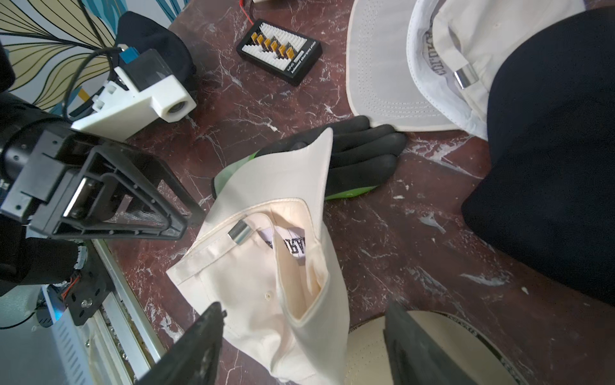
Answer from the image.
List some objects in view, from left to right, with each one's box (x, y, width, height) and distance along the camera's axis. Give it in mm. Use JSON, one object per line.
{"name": "black work glove", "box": [212, 116, 194, 84], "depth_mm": 246}
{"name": "black connector board", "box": [236, 19, 86, 67], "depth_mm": 327}

